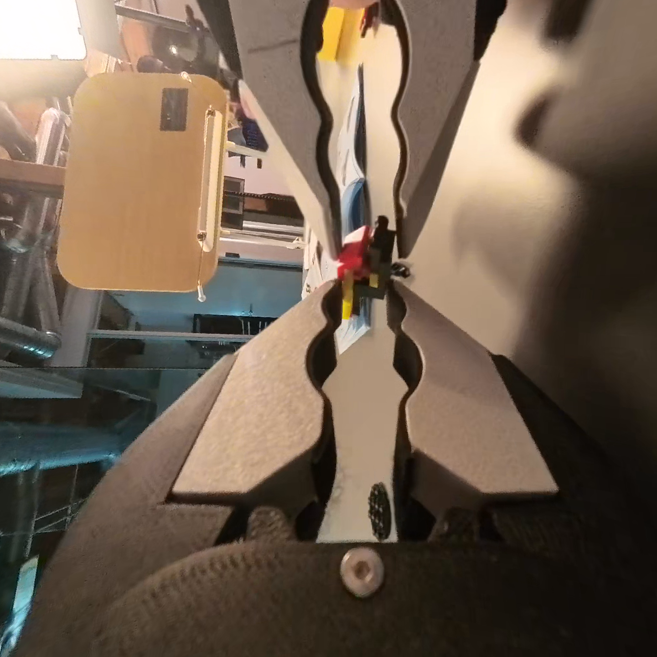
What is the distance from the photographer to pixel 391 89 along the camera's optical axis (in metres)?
0.256

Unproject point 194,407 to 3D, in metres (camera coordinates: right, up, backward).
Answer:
(-0.028, -0.017, -0.084)

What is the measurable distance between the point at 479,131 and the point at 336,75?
1.404 ft

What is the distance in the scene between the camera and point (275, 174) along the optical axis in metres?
3.297

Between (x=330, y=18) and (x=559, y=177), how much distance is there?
48.7 cm

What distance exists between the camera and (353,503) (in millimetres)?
294

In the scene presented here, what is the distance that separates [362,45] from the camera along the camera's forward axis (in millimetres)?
353

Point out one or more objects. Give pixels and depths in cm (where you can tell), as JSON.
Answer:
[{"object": "tan board", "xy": [138, 182], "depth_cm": 58.3}, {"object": "white table", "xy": [474, 168], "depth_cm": 14.5}, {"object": "yellow box", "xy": [331, 35]}]

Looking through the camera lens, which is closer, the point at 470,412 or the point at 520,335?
the point at 470,412

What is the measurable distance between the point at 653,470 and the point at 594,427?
1.5 cm

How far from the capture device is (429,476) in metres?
0.068

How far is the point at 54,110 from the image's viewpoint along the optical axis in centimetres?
319.3

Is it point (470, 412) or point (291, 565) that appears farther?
point (470, 412)

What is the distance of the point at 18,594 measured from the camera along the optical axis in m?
3.582

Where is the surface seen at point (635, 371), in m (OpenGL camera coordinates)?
(0.070, -0.010, -0.076)

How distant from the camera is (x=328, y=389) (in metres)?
0.415

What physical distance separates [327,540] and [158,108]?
0.643 metres
